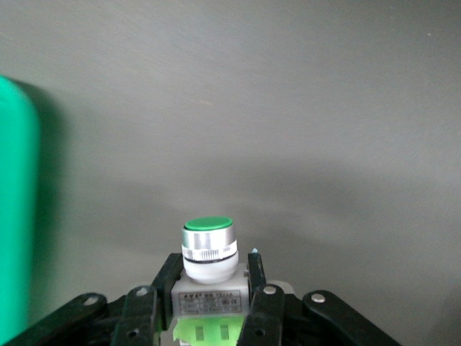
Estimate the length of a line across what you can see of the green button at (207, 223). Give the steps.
Actual span ≈ 2.5 cm
Opposite edges: (186, 223), (232, 223)
Span in the image = 232 − 186 = 46 px
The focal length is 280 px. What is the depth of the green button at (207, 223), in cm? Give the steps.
Depth = focal length × actual span / span in the image = 280 × 2.5 / 46 = 15.2 cm
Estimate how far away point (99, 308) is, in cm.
10.6
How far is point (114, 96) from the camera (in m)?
0.22
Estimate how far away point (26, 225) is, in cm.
23.3
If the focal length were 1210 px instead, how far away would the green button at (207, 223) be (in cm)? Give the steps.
Depth = focal length × actual span / span in the image = 1210 × 2.5 / 46 = 65.8 cm
